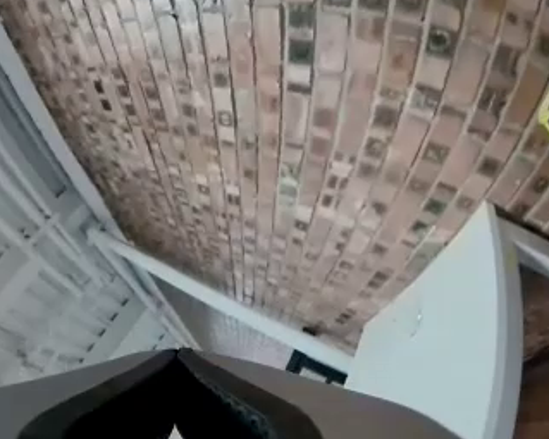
Prompt: Check if the point at (28, 307) is closer to camera than the point at (66, 324).
Response: yes

Prompt: How far from the camera would you say the point at (314, 293) is? [cm] Just the number.
Response: 133

Prompt: Which one's nearer, the point at (52, 269) or the point at (351, 197)?
Response: point at (351, 197)

